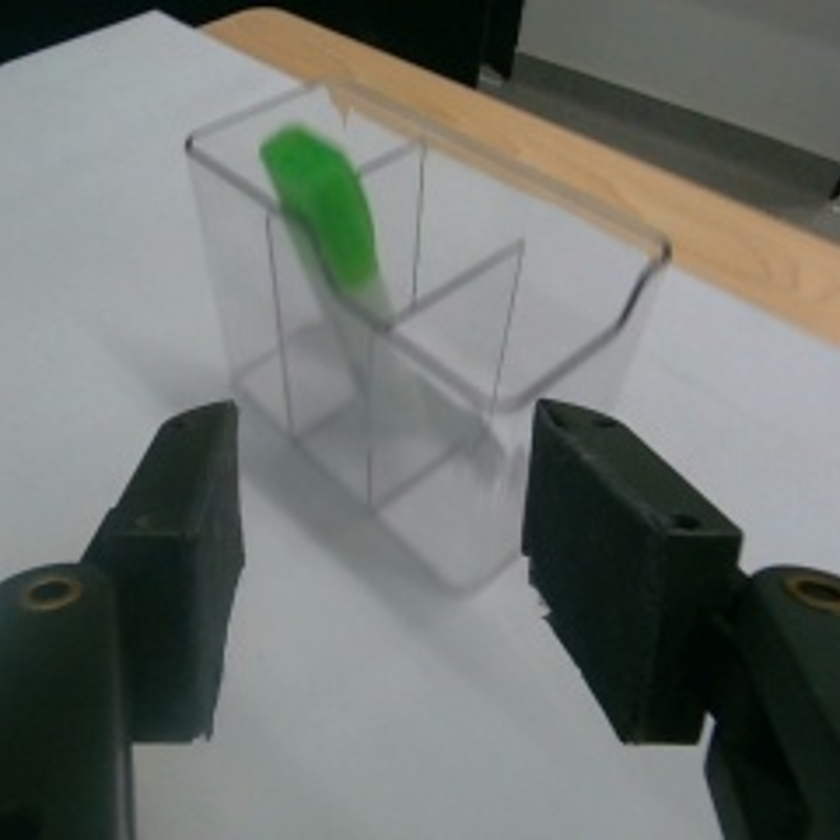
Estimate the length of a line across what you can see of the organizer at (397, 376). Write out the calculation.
Physical size ~ 11.2 cm
Edge pixels: (308, 455), (465, 142)
Size in pixels = sqrt((465 - 308)**2 + (455 - 142)**2) = 350 px
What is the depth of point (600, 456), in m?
0.084
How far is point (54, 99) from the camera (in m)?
0.460
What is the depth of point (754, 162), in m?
1.437
